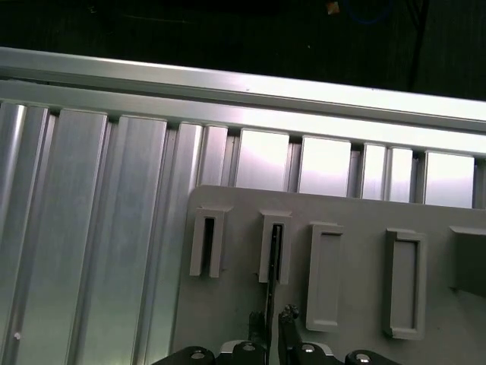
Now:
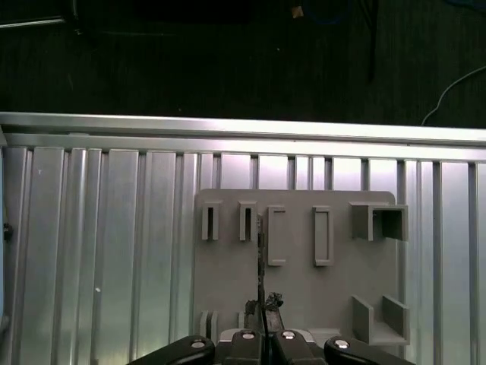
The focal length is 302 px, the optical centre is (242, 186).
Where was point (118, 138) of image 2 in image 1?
[77, 89]
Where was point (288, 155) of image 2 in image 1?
[353, 141]
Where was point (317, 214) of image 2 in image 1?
[398, 245]
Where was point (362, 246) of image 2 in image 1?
[471, 307]
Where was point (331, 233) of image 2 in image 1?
[423, 283]
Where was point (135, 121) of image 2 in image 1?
[108, 65]
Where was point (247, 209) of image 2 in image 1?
[276, 226]
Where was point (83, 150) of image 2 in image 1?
[20, 105]
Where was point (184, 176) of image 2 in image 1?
[177, 160]
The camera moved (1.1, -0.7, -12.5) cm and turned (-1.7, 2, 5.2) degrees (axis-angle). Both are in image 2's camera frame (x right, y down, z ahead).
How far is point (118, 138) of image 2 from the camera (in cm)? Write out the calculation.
Match in image 1: (77, 89)
Lens distortion: small
Without the rotation = (77, 89) rotated by (1.7, -2, -5.2) degrees = (53, 93)
Parallax in x = 53 - 118 = -65 px
Pixels from centre = 53 - 242 = -189 px
Depth = (focal length * move right - pixels from centre * move ahead) / parallax = (302 * 1.1 - (-189) * (-12.5)) / (-65) = (332.2 - 2362.5) / (-65) = -2030.3 / (-65) = 31.2 cm
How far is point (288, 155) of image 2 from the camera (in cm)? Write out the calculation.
Match in image 1: (353, 141)
Lens distortion: small
Without the rotation = (353, 141) rotated by (1.7, -2, -5.2) degrees = (337, 123)
Parallax in x = 337 - 288 = 49 px
Pixels from centre = 337 - 242 = 95 px
Depth = (focal length * move right - pixels from centre * move ahead) / parallax = (302 * 1.1 - 95 * (-12.5)) / 49 = (332.2 - (-1187.5)) / 49 = 1519.7 / 49 = 31.0 cm
